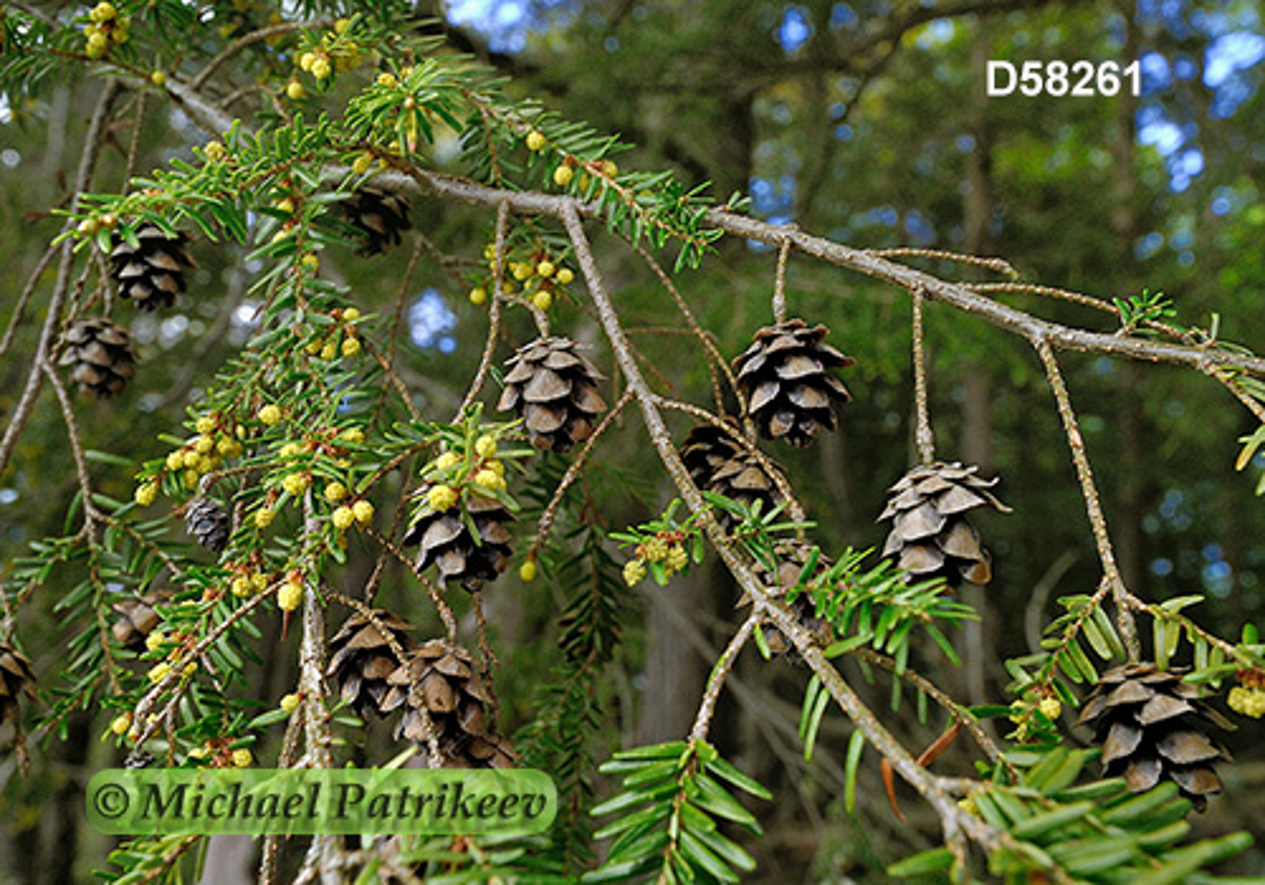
the dark dried cone at 1154,729 range from camera (millimeters) = 142
measured depth of the surface at 537,383 (millimeters) = 155
the surface at 1157,716 depth (from camera) (millimeters) = 140
the surface at 279,428 camera depth (millimeters) = 164
the surface at 221,587 distance to camera (millimeters) = 158
the dark dried cone at 1154,729 / the surface at 537,383 distance (millimeters) = 90
